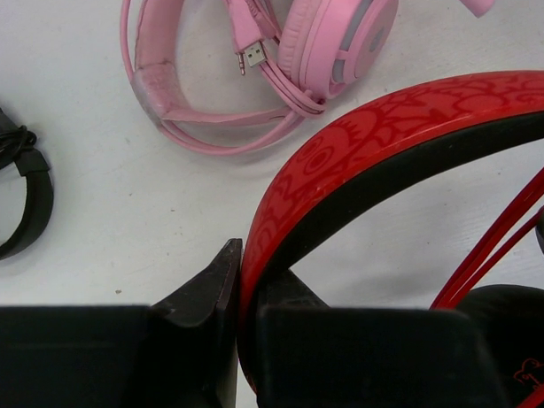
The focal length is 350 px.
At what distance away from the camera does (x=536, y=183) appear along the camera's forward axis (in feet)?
0.41

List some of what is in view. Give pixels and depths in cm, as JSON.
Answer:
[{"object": "red headband", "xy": [389, 127], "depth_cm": 8.1}]

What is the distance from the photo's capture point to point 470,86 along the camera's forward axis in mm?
82

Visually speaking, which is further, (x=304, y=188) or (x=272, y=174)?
(x=272, y=174)

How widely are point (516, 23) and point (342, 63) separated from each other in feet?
0.50

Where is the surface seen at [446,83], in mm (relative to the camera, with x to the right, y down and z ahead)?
(43, -30, 86)

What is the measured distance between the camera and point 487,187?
0.28 metres

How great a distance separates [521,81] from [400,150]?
0.105 ft

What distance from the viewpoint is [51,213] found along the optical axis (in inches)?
14.36

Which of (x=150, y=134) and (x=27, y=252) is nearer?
(x=150, y=134)

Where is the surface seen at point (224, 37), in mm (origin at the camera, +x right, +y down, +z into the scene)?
(-43, -150, 313)

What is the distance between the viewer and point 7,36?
36.0 cm

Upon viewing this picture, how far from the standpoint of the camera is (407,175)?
3.30 inches

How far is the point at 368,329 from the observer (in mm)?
31

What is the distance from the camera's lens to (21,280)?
0.38 metres

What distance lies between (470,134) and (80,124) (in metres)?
0.37

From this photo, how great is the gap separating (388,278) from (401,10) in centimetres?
22.1

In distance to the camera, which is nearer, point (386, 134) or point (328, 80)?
point (386, 134)
